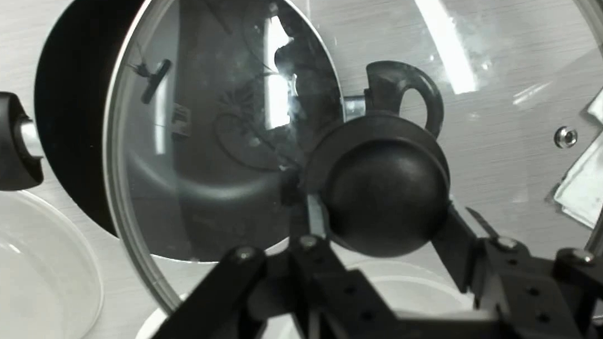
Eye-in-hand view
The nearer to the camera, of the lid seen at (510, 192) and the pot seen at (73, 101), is the pot.
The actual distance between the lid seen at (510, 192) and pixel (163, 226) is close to 38 cm.
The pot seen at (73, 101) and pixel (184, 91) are 19 cm apart.
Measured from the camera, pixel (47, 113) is 34 cm away.
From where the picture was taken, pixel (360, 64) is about 40 cm away.
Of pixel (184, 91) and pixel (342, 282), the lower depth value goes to pixel (342, 282).
